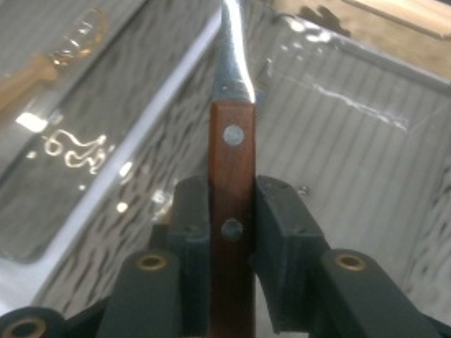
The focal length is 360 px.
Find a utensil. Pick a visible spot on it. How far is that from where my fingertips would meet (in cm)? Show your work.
Where the fingertips would meet: pixel (227, 201), depth ≈ 11.2 cm
Utensil: pixel (230, 159), depth ≈ 8.6 cm
Forward = object depth - fingertip depth = 8.6 - 11.2 = -2.6 cm
Right of the fingertips ≈ -0.1 cm
Down from the fingertips ≈ -1.2 cm
Distance = √(forward² + right² + down²) = √((-2.6)² + (-0.1)² + (-1.2)²) = 2.9 cm
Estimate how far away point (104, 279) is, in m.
0.182
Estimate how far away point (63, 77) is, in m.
0.252
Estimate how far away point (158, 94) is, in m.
0.249
